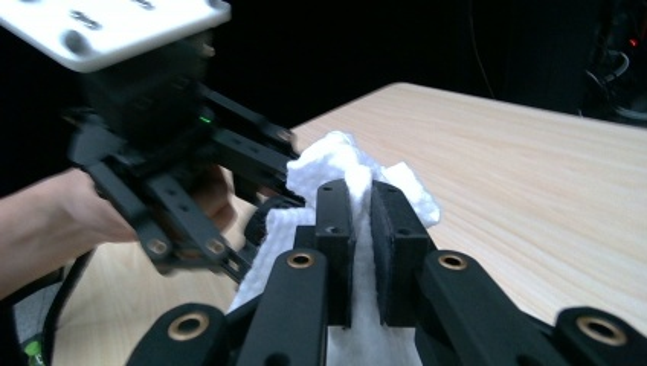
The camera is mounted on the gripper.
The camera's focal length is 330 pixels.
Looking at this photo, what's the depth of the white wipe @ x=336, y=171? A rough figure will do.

12 centimeters

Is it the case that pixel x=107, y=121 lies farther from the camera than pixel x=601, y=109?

no

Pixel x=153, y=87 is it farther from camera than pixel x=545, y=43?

no

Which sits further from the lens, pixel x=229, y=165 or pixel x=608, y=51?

pixel x=608, y=51

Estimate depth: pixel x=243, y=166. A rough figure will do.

17 centimeters

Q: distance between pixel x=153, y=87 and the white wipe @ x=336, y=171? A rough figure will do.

8 centimeters

